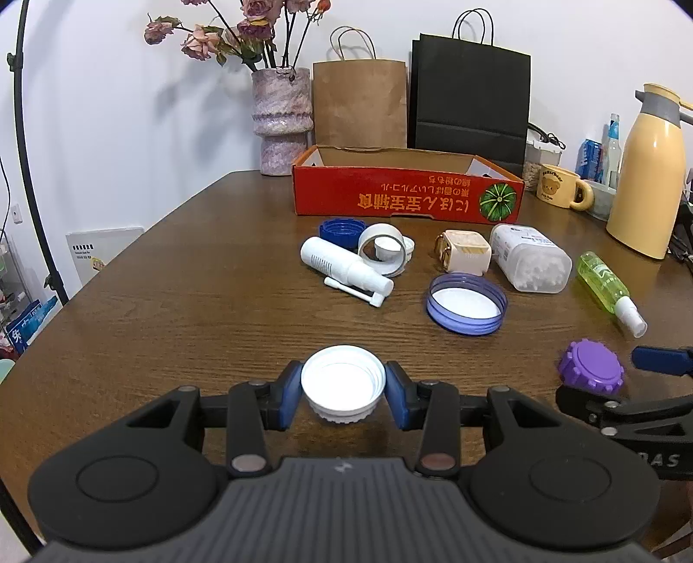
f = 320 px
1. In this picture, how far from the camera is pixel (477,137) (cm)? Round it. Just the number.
59
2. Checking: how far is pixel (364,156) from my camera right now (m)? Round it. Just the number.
0.60
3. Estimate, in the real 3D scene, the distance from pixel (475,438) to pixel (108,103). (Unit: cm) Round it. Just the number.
111
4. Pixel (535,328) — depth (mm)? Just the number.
236
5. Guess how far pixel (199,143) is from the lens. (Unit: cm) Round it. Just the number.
73
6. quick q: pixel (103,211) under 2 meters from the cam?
Yes
